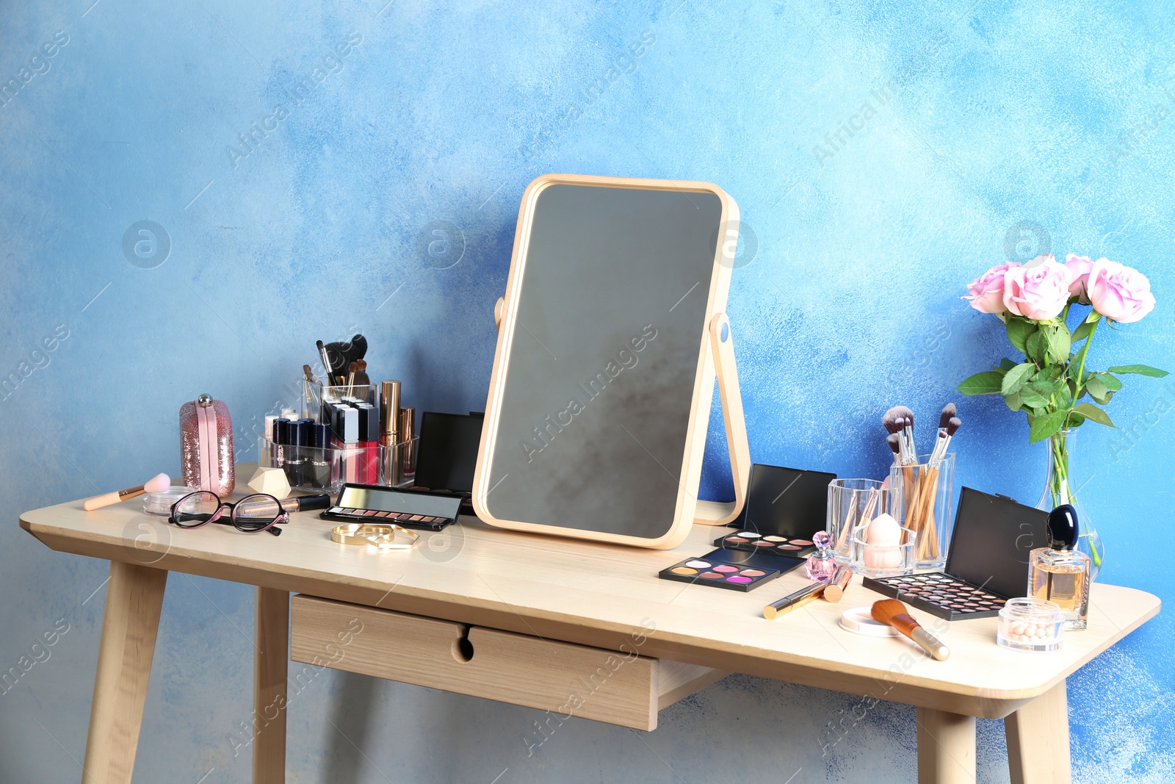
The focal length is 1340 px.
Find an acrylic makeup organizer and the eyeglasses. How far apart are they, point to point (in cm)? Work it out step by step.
Acrylic makeup organizer: pixel (336, 455), depth ≈ 178.7 cm
Eyeglasses: pixel (238, 515), depth ≈ 163.5 cm
Difference across the image ≈ 11.3 cm
Depth difference = 178.7 - 163.5 = 15.2 cm
Total distance = √(difference across the image² + depth difference²) = √(11.3² + 15.2²) = 18.9 cm
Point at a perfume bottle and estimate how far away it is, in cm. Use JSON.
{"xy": [1061, 569], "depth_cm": 131.5}
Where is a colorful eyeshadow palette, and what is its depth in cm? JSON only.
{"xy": [940, 595], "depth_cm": 138.7}
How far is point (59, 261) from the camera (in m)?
2.305
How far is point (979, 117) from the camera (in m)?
1.581
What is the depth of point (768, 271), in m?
1.716
